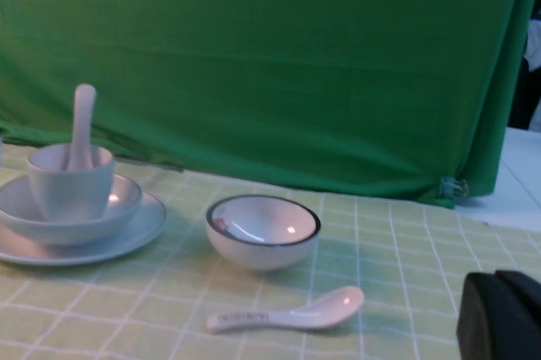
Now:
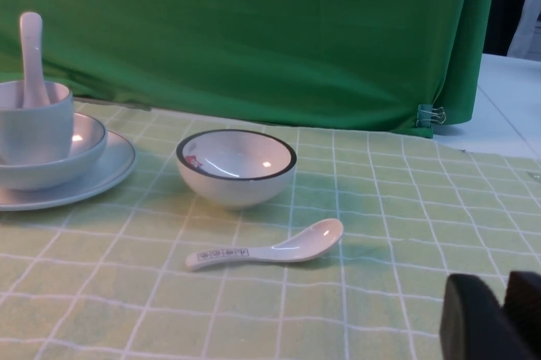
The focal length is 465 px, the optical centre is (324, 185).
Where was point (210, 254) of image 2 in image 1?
[230, 317]
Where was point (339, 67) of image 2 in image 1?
[364, 137]
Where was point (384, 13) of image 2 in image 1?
[408, 89]
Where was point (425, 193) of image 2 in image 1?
[446, 264]
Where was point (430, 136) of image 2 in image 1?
[452, 207]
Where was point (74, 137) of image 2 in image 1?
[111, 197]
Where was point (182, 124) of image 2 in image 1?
[212, 186]
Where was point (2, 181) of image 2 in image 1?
[40, 237]
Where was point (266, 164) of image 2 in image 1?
[290, 230]
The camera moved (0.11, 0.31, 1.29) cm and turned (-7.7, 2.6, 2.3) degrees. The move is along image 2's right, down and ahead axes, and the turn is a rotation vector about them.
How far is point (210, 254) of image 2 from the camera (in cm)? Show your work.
Match in image 1: (230, 317)
Lens distortion: small
Without the rotation = (230, 317) rotated by (7.7, -2.6, -2.3) degrees = (215, 257)
Parallax in x = 215 - 210 = 5 px, too small to triangulate
Depth by eye ≈ 35.0 cm
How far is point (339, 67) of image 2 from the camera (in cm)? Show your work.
Match in image 1: (364, 137)
Lens distortion: small
Without the rotation = (364, 137) rotated by (7.7, -2.6, -2.3) degrees = (340, 72)
Parallax in y = 72 - 67 = 5 px, too small to triangulate
Depth by eye ≈ 62.1 cm
